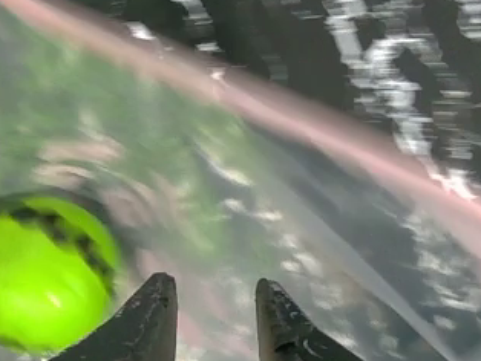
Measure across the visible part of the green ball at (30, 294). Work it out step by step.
True size ≈ 8.0 cm
Edge pixels: (20, 348), (51, 197)
Apparent size = √((51 - 20)² + (348 - 197)²) = 154 px
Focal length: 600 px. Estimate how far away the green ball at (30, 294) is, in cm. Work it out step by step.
Distance = focal length × true size / apparent size = 600 × 8.0 / 154 = 31.2 cm
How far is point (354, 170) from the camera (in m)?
0.43
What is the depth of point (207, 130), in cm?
39.2
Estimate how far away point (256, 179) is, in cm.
40.4
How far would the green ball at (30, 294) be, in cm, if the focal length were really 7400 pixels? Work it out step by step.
Distance = focal length × true size / apparent size = 7400 × 8.0 / 154 = 384.4 cm
